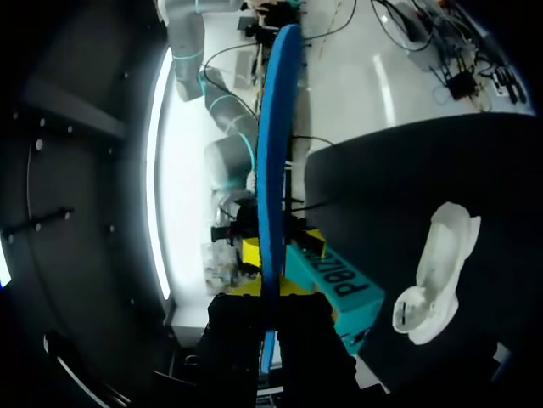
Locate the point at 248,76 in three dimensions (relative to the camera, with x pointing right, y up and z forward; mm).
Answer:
(-468, 2535, 2736)

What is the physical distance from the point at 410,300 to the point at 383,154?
0.35 metres

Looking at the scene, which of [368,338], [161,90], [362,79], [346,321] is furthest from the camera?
[161,90]

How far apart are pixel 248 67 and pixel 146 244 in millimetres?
3762

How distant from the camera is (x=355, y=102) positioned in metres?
1.37

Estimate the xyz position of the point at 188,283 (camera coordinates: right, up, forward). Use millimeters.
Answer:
(-1685, -1493, 3106)

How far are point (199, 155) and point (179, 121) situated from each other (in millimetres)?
763

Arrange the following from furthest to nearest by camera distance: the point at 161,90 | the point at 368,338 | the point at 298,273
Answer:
the point at 161,90 → the point at 298,273 → the point at 368,338

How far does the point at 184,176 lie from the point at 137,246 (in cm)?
155.3

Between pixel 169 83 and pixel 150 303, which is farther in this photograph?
pixel 150 303

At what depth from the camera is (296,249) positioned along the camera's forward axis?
65.5 centimetres

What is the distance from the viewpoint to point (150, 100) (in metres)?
2.09

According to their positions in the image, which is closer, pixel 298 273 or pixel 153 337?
pixel 298 273

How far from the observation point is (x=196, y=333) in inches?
105.01

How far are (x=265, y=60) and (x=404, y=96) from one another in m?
2.53

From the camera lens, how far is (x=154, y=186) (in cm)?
265.5

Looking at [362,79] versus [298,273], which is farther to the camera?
[362,79]

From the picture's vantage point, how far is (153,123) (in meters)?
2.26

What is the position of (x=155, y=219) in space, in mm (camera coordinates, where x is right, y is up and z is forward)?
(-1984, -179, 2577)

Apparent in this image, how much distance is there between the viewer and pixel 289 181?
3.23 meters

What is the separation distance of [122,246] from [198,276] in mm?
1608

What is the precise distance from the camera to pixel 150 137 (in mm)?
2222

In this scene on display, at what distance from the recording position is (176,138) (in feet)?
8.59
